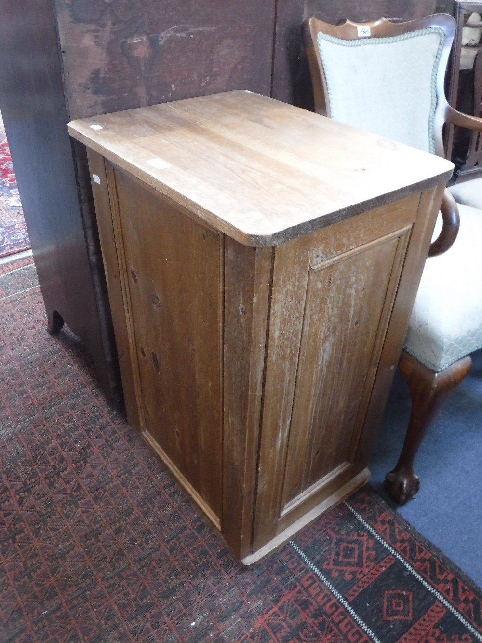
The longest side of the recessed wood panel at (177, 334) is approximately 0.66 meters.
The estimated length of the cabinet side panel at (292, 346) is 0.63 meters.
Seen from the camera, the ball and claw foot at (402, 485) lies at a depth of 1.82 meters.
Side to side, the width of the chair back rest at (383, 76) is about 0.40 meters.
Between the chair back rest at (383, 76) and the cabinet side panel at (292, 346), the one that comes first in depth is the cabinet side panel.
